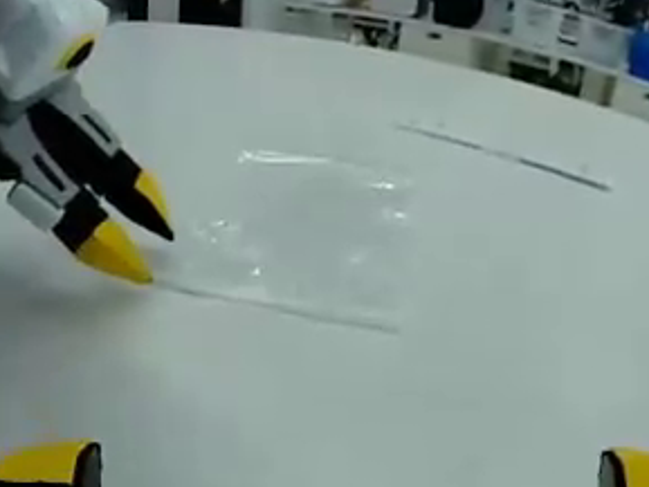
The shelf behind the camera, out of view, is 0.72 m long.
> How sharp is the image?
The image is fairly soft and blurry, with little fine detail.
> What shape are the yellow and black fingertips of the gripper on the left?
Tapered and pointed
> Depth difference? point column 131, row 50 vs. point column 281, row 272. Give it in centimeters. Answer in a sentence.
Taking point column 281, row 272 as the reference, point column 131, row 50 is farther away by 72.3 cm.
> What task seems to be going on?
A robot gripper seems to be reaching for a clear plastic item lying on a white table.
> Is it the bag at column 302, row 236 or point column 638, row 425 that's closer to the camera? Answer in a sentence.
The bag at column 302, row 236 and point column 638, row 425 differ in depth, and the closer of them is point column 638, row 425.
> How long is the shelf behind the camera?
The shelf behind the camera is 0.72 m long.
